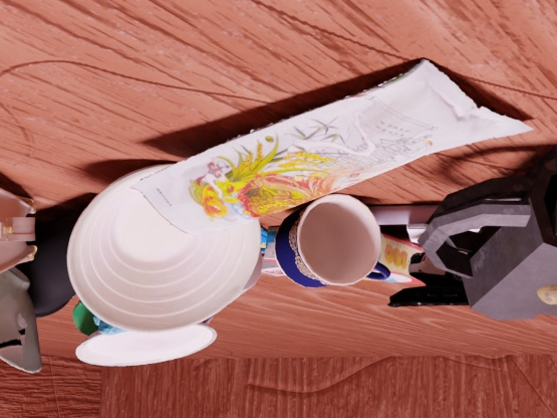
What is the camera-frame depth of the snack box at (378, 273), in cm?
103.5
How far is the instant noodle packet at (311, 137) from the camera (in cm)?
67.5
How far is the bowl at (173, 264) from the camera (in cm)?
84.1
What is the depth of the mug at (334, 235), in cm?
90.4
